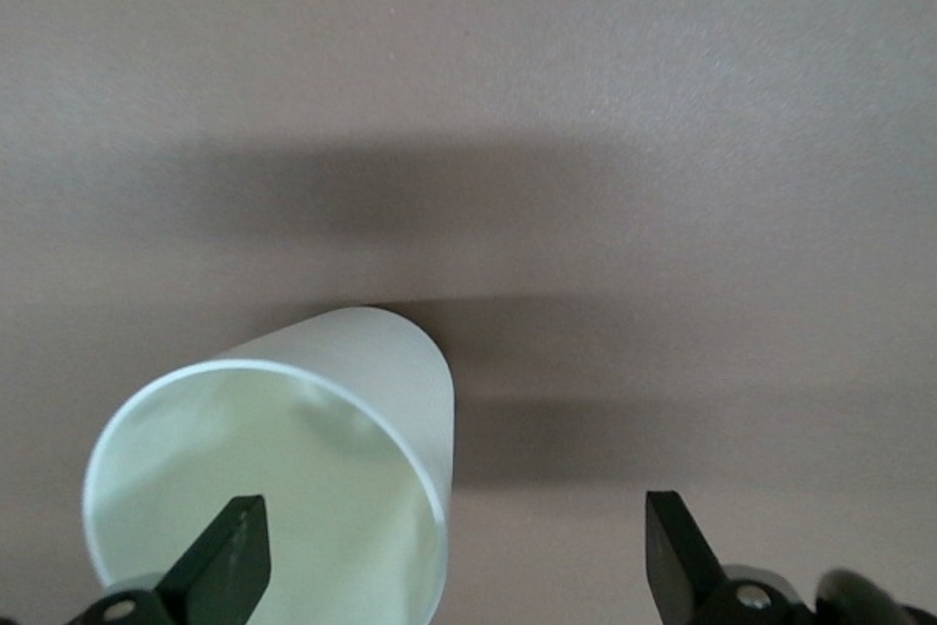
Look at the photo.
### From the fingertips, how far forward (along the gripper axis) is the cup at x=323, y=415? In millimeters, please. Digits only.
43

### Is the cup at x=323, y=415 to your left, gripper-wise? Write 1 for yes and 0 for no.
1

